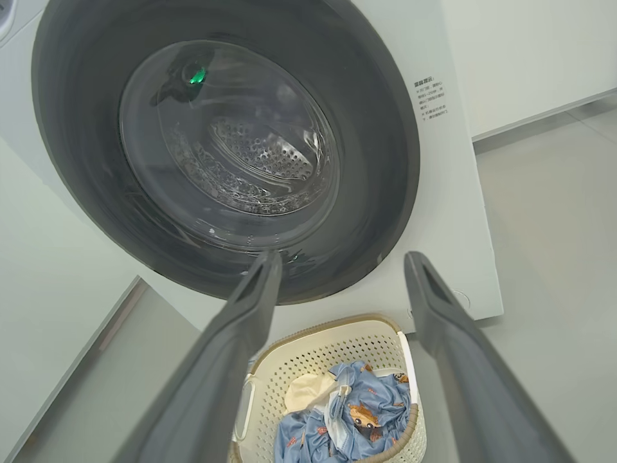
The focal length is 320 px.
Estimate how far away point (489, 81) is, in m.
0.87
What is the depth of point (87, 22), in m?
0.30
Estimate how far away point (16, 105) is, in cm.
38.2
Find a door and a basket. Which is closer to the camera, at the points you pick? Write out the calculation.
Door: at (382, 161), depth ≈ 36.4 cm
Basket: at (304, 359), depth ≈ 57.5 cm
Depths: 36.4 < 57.5
Answer: door
